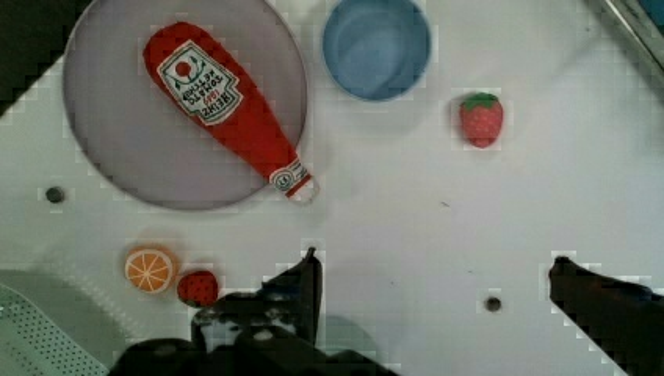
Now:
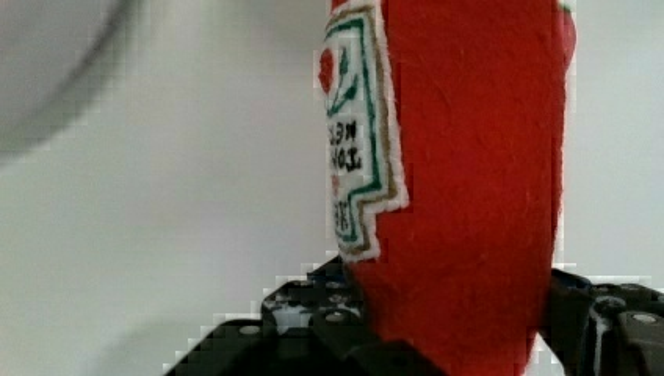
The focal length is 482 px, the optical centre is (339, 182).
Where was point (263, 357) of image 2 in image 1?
on the gripper
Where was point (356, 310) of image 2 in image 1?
on the gripper
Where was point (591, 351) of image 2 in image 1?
on the gripper
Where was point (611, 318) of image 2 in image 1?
on the gripper
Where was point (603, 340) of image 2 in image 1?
on the gripper
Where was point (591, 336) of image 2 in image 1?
on the gripper
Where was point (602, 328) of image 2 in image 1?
on the gripper
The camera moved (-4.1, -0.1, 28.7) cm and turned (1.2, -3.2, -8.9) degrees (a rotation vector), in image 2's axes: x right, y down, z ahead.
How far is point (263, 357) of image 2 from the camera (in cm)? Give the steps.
Same point in image 1: it moves with the camera, so can't triangulate
Depth by eye ≈ 9.8 cm
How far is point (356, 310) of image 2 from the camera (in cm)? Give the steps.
Same point in image 1: it moves with the camera, so can't triangulate
Depth by eye ≈ 11.6 cm
